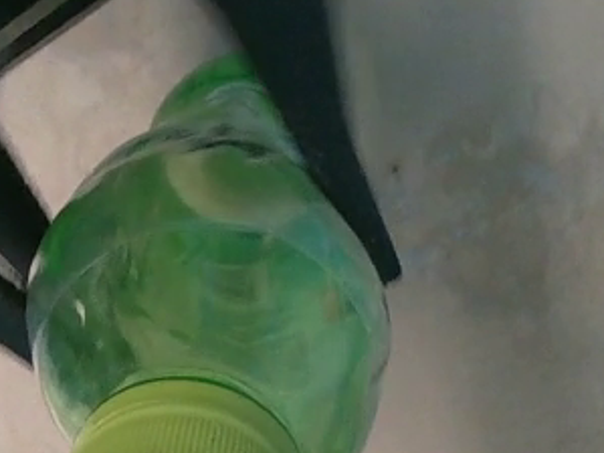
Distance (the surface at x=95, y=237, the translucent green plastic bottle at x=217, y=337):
28 mm
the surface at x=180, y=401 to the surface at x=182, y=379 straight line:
6 mm
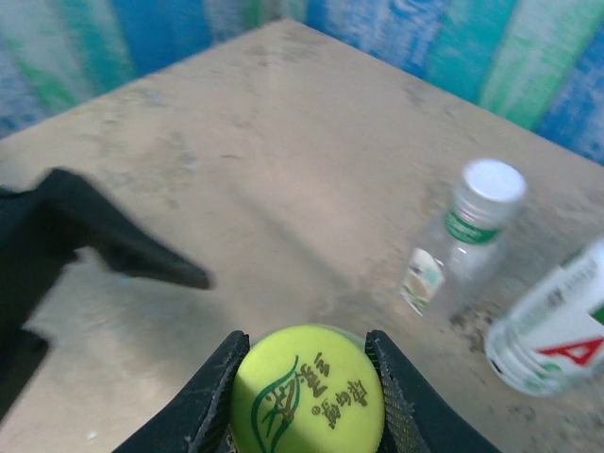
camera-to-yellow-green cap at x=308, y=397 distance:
69 mm
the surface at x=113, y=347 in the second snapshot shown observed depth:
332 mm
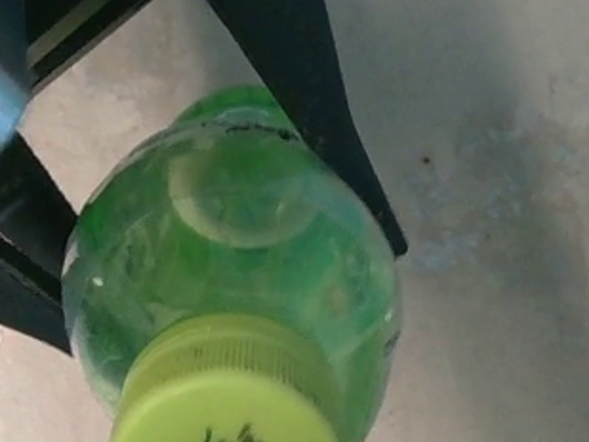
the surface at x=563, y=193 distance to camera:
339 mm
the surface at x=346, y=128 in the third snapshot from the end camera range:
133 mm
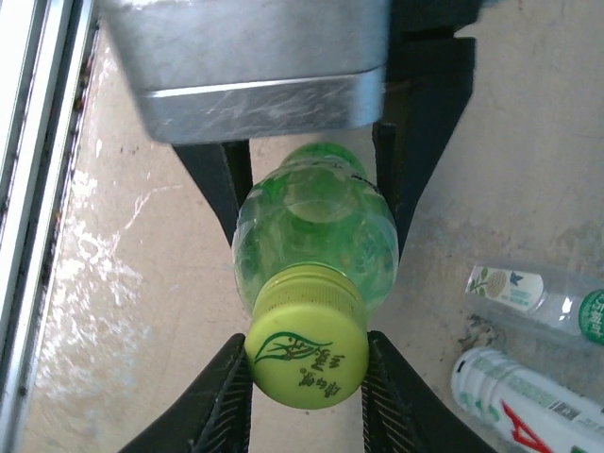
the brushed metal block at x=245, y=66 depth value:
53 mm
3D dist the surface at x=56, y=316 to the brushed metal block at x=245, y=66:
304 mm
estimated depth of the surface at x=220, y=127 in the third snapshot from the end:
524 mm
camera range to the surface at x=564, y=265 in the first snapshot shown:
349 mm
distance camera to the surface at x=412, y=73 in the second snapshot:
626 mm
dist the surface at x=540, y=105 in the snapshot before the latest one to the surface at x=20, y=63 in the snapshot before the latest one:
307 mm
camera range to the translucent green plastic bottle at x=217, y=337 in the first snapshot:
108 mm
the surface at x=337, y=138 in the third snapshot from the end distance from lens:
508 mm
